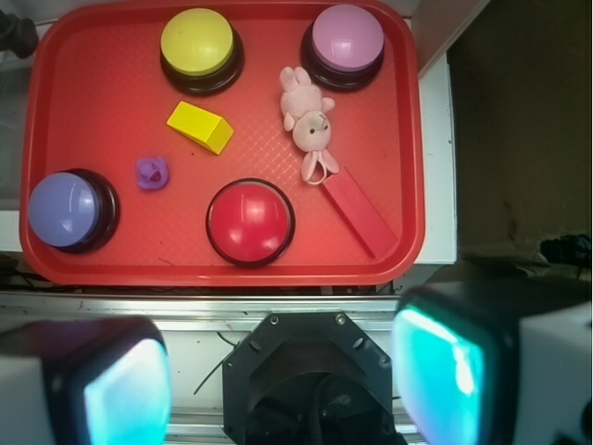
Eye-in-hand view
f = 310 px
1. What's the distance to the spot at (151, 21) from the camera position? Round it.
31cm.
2. Give a pixel on the plush, and its distance along the optical axis in centimetres.
(308, 120), 27cm
3. I want to know how far the spot at (530, 115) is from the camera. Round it.
26cm.
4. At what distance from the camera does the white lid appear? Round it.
No white lid in this image.
5. Estimate how far from the lens the pink button is. Round it.
28cm.
